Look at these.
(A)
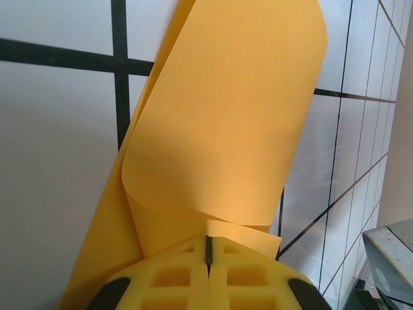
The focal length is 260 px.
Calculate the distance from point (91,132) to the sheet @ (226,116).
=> approx. 4.9 centimeters
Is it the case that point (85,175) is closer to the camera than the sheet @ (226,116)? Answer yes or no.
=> yes
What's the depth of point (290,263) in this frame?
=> approx. 17.6 centimeters
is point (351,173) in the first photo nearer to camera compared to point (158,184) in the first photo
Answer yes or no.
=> no
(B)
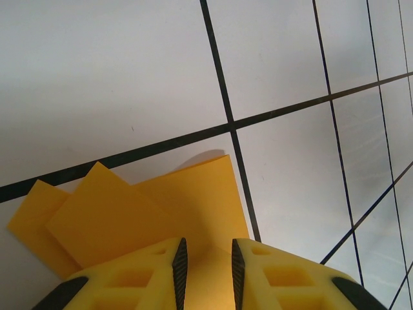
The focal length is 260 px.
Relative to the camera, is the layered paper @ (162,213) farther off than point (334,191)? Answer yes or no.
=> no
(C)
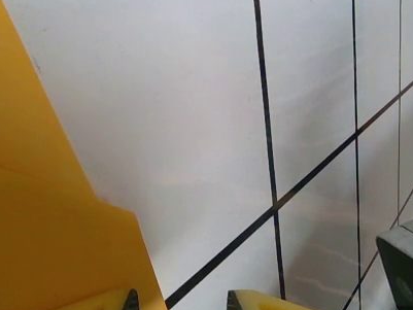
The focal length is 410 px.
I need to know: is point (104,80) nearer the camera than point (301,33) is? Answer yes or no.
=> yes
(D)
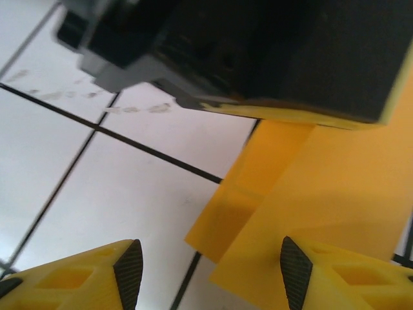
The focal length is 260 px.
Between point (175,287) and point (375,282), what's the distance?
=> approx. 10.4 centimeters
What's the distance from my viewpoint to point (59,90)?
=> approx. 18.9 centimeters
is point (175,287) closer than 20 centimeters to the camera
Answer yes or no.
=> yes
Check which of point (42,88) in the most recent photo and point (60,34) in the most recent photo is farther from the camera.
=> point (42,88) in the most recent photo
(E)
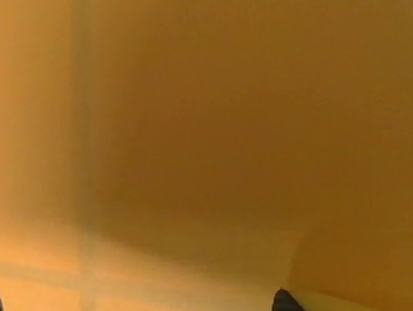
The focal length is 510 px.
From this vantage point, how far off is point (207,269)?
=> approx. 10.6 centimeters
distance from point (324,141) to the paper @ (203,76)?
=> approx. 2.5 centimeters
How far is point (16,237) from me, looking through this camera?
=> approx. 11.6 centimeters
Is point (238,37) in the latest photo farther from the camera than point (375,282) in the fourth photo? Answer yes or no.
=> yes
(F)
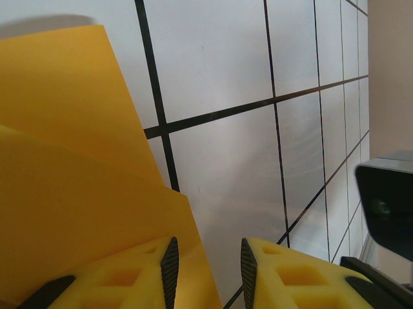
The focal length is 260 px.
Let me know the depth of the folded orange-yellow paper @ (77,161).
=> approx. 6.7 centimeters
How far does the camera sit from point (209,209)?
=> approx. 12.2 centimeters
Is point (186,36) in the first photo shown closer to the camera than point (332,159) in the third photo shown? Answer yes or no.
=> yes
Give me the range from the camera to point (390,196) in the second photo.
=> approx. 24.5 centimeters
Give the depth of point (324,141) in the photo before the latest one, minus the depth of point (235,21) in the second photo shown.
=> -2.6 centimeters
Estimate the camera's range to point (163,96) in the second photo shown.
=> approx. 9.6 centimeters
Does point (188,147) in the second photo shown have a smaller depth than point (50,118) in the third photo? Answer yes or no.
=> no
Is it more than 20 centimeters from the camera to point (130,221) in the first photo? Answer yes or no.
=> no
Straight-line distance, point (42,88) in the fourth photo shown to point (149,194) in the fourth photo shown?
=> approx. 12.2 centimeters
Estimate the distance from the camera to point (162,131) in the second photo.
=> approx. 9.6 centimeters
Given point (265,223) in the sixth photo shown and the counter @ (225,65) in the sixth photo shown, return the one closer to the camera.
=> the counter @ (225,65) in the sixth photo shown
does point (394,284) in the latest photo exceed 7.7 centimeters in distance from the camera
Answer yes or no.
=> yes
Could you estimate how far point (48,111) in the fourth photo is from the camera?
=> approx. 18.4 centimeters
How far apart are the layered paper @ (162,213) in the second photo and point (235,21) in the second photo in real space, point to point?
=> approx. 9.6 centimeters
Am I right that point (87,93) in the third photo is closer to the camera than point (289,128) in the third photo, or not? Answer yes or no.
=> yes
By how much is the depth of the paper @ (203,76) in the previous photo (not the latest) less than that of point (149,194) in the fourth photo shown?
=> 5.9 centimeters
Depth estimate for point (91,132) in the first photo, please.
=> approx. 6.1 centimeters
